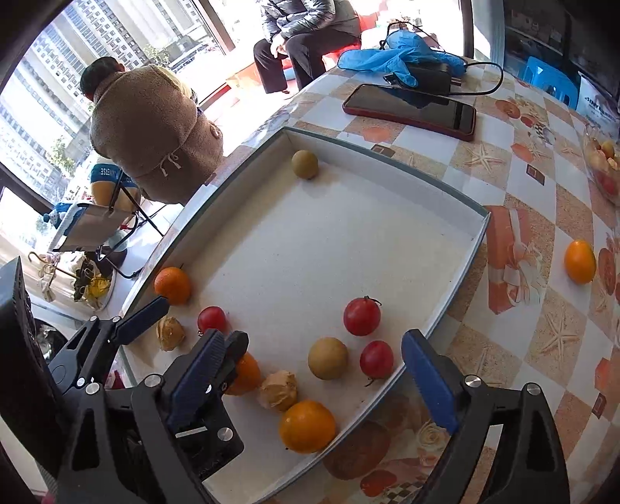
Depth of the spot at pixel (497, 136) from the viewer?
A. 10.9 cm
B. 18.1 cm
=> B.
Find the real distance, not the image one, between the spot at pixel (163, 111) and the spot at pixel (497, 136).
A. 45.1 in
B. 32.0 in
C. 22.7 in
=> B.
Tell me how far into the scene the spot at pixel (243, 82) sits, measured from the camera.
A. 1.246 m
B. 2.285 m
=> A.
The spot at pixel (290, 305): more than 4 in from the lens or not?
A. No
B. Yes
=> B.
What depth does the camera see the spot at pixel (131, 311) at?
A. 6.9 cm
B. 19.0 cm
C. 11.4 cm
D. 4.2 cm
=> B.
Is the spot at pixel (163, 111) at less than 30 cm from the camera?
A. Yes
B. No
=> B.
